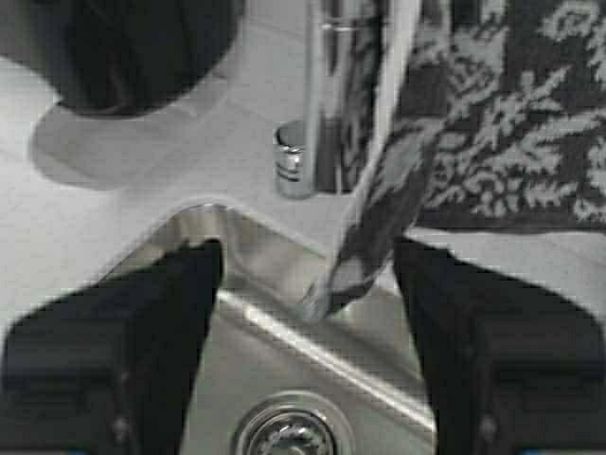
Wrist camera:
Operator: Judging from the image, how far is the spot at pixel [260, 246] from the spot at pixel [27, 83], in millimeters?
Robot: 204
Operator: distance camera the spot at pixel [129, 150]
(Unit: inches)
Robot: 21.1
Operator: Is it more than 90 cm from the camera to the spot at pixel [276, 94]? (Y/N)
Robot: N
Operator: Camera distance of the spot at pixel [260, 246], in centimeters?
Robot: 46.9
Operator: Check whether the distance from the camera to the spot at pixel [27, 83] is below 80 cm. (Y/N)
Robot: Y
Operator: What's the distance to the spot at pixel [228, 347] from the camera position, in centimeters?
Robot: 53.0
